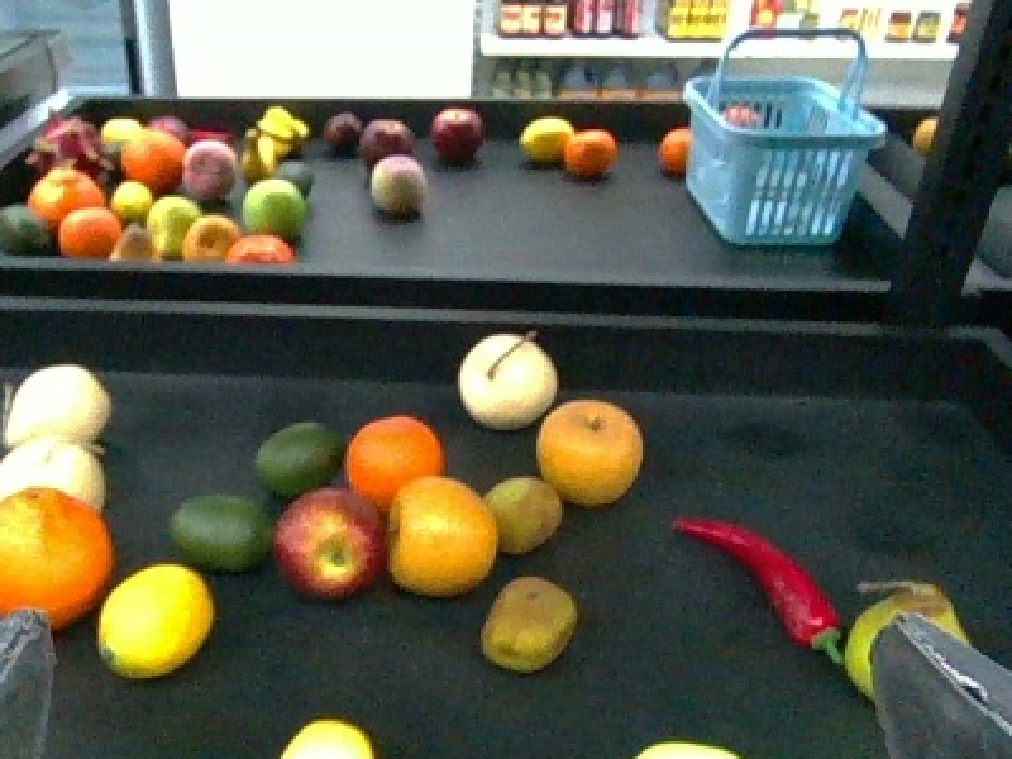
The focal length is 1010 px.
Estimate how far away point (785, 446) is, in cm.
91.9
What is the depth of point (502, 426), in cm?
94.4
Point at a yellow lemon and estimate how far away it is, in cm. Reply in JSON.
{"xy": [155, 621], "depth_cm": 65.6}
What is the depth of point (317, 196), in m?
1.609
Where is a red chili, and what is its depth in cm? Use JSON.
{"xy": [790, 588], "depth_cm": 71.1}
